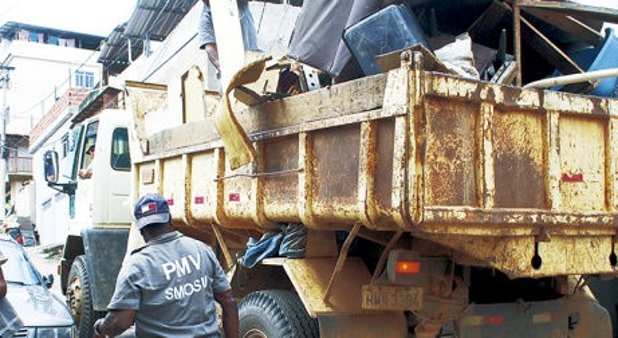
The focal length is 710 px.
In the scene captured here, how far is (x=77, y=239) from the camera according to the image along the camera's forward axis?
24.3ft

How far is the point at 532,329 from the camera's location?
4133 millimetres

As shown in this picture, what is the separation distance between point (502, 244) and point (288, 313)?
1269 millimetres

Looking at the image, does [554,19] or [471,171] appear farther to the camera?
[554,19]

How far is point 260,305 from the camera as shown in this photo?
425cm

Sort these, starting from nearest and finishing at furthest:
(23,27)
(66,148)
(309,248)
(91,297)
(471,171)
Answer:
1. (471,171)
2. (309,248)
3. (91,297)
4. (66,148)
5. (23,27)

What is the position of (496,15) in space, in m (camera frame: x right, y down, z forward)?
(1.15, -0.94, 4.51)

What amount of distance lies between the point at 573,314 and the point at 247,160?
2.17 metres

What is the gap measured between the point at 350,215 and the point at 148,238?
103 centimetres

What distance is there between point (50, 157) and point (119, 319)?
558 cm

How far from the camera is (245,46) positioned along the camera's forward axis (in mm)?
5161

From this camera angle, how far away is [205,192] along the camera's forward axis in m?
5.09

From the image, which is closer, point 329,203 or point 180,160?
point 329,203

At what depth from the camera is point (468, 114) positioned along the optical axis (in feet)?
11.3

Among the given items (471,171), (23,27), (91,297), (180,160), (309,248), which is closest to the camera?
(471,171)

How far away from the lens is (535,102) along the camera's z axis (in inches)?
142

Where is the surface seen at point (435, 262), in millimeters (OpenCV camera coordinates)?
(685, 511, 3895)

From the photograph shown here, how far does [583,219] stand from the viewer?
12.2 ft

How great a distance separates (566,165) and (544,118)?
0.90 ft

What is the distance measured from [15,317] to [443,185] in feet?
7.77

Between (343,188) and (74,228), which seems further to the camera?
(74,228)

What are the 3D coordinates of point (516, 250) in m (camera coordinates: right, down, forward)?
(1.02, 0.40, 3.56)

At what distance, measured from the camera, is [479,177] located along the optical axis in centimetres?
343
